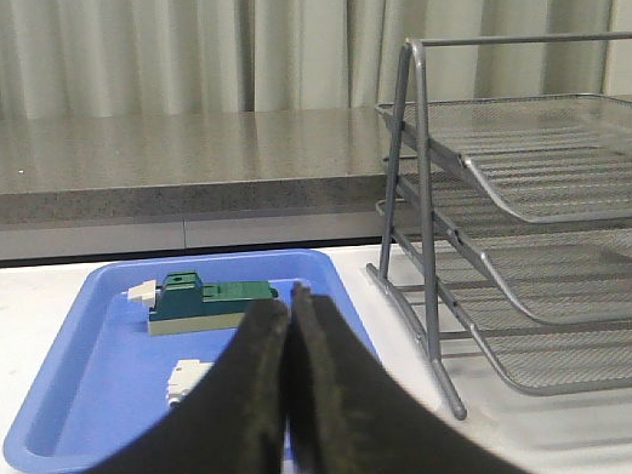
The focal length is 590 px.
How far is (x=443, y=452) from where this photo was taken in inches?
2.67

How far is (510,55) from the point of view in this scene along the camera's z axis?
1259 millimetres

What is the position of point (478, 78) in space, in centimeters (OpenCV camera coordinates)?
(34.6, -33.9, 127.1)

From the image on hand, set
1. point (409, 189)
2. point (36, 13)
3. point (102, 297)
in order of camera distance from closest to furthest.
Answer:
point (409, 189) < point (102, 297) < point (36, 13)

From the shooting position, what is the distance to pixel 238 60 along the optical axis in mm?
1172

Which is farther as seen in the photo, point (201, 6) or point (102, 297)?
point (201, 6)

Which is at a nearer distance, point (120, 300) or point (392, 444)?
point (392, 444)

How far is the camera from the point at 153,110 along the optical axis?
1203 millimetres

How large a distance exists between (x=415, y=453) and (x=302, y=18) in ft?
3.858

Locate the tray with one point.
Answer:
(70, 413)

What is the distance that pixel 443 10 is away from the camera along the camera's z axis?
1.218 metres

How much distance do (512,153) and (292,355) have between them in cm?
51.6

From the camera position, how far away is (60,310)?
61.7cm

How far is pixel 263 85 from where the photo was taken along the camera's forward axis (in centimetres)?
119.9

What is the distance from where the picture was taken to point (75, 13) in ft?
3.696

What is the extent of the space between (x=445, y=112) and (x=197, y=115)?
2.118ft

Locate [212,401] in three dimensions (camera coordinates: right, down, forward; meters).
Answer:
(-0.014, 0.022, 0.080)

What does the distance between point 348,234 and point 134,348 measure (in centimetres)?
33.4
